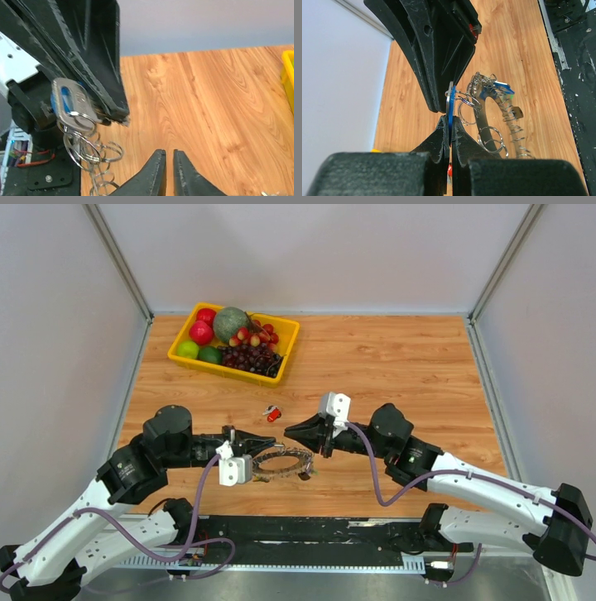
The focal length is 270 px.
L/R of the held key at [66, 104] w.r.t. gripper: Left.
